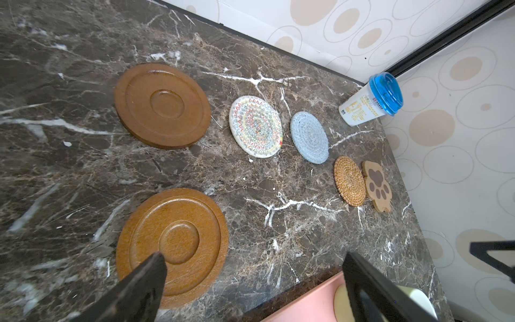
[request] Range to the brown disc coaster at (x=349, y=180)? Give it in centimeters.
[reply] ~40.0 centimeters.
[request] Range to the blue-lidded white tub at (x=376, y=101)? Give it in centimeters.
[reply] ~39.9 centimeters.
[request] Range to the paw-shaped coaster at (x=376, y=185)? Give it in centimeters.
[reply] ~45.2 centimeters.
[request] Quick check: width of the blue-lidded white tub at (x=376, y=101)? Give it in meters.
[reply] ~0.077 meters.
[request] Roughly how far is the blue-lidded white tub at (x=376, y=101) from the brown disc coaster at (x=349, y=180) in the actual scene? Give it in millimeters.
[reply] ~174 millimeters.
